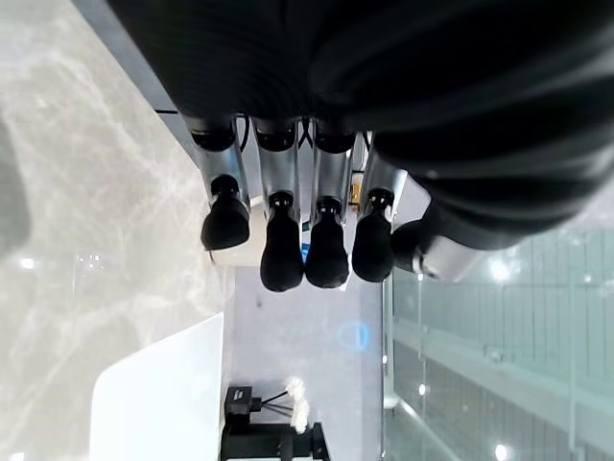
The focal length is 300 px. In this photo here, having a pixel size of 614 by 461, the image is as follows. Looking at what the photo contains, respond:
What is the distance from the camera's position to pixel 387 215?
0.14 meters

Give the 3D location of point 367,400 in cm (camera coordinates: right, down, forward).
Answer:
(14.2, 40.6, 78.9)

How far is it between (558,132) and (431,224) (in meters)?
0.05

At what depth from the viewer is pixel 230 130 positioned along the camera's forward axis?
121 millimetres

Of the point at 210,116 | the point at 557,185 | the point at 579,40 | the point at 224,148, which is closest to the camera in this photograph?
the point at 579,40

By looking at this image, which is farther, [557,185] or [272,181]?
[272,181]

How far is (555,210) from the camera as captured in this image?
0.210 ft

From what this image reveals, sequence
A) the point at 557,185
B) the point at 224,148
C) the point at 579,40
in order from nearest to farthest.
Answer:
the point at 579,40
the point at 557,185
the point at 224,148

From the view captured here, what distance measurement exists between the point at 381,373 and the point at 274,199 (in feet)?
2.52

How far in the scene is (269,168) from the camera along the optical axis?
13.8 cm

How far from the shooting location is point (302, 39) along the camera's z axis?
0.05 m

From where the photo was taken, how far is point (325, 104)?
65 millimetres

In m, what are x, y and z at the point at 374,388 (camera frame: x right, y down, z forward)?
(0.160, 0.375, 0.793)

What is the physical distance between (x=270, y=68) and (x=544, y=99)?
0.166 feet

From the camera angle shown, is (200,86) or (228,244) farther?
(228,244)

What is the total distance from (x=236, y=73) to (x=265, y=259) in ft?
0.26

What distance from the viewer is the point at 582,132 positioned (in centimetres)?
4.9

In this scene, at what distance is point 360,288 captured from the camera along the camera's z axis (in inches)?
30.43

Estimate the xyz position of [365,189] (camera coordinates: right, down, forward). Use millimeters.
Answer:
(24, -27, 142)

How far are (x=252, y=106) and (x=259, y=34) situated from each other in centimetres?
1.9

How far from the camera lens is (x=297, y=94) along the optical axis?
68mm

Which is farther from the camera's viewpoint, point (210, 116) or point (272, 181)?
point (272, 181)

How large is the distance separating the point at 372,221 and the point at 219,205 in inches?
2.69
